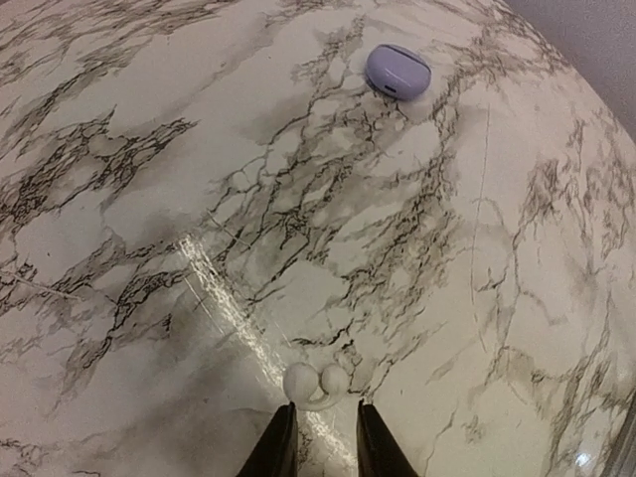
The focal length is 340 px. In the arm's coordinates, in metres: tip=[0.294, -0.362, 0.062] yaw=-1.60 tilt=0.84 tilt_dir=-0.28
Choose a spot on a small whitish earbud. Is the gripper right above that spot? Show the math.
Small whitish earbud: at (301, 377)
Going straight down, the gripper lands at: (297, 404)
Error right in the picture ≈ 0.002 m
Error up in the picture ≈ 0.012 m
Picture right, in the arm's axes = (cos(yaw), sin(yaw)) = (cos(-1.60), sin(-1.60)) = (-0.029, -1.000)
Picture up, in the arm's axes = (-sin(yaw), cos(yaw)) = (1.000, -0.029)
Move = error right × picture right + error up × picture up = 0.002 × (-0.029, -1.000) + 0.012 × (1.000, -0.029) = (0.012, -0.002) m
Goal = tip + move = (0.294, -0.362) + (0.012, -0.002) = (0.306, -0.364) m
Distance to move = √(0.012² + (-0.002)²) = 0.012 m
Lined up (within 0.02 m)? 0.012 < 0.02, so yes
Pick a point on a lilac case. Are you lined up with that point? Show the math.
Lilac case: at (396, 70)
Going straight down, the gripper lands at: (297, 404)
Error right in the picture ≈ 0.061 m
Error up in the picture ≈ 0.204 m
Picture right, in the arm's axes = (cos(yaw), sin(yaw)) = (cos(-1.60), sin(-1.60)) = (-0.029, -1.000)
Picture up, in the arm's axes = (-sin(yaw), cos(yaw)) = (1.000, -0.029)
Move = error right × picture right + error up × picture up = 0.061 × (-0.029, -1.000) + 0.204 × (1.000, -0.029) = (0.202, -0.067) m
Goal = tip + move = (0.294, -0.362) + (0.202, -0.067) = (0.496, -0.429) m
Distance to move = √(0.202² + (-0.067)²) = 0.213 m
Lined up (within 0.02 m)? 0.213 ≥ 0.02, so no
